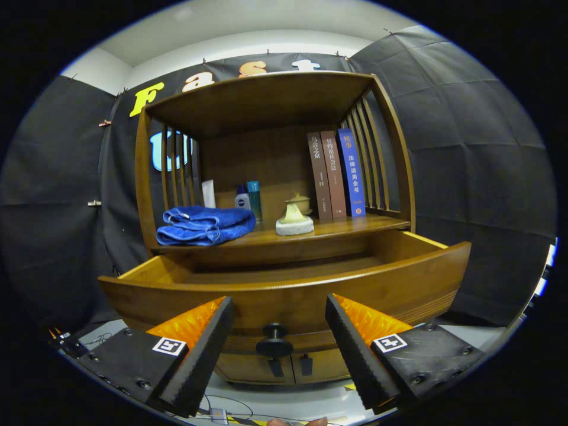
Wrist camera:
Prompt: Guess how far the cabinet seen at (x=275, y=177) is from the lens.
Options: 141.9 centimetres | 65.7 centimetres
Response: 65.7 centimetres

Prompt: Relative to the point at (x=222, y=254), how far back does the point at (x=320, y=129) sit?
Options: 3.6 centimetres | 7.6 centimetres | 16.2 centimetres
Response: 16.2 centimetres

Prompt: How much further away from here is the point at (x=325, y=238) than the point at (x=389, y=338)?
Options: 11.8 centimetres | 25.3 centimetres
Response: 25.3 centimetres

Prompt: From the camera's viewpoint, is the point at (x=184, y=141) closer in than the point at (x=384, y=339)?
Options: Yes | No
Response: No

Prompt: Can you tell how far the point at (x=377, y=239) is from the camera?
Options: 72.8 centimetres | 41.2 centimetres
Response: 41.2 centimetres

